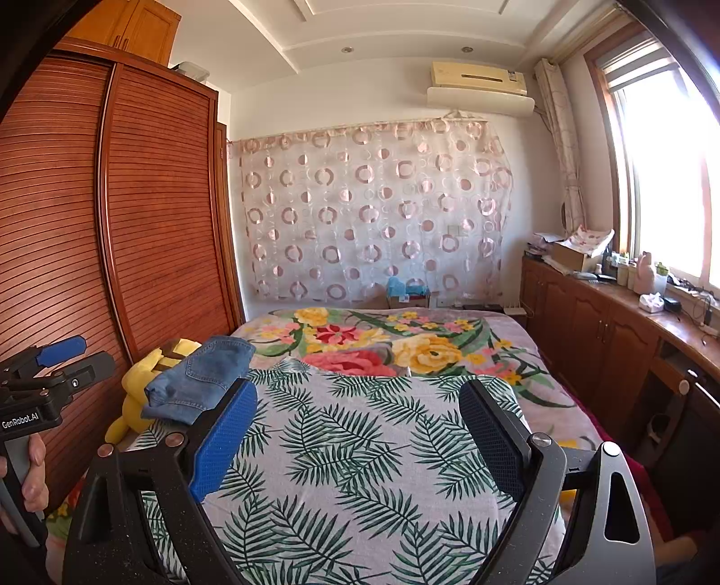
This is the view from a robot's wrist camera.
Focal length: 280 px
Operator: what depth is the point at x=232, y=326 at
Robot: About 1.49 meters
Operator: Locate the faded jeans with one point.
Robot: x=200, y=378
